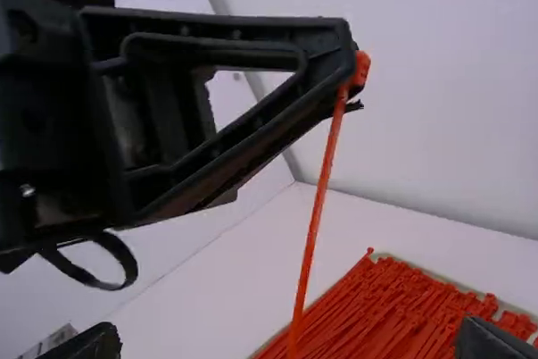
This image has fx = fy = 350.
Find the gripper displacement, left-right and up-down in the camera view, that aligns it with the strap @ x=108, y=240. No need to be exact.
0.06 meters to the left, 0.01 meters up
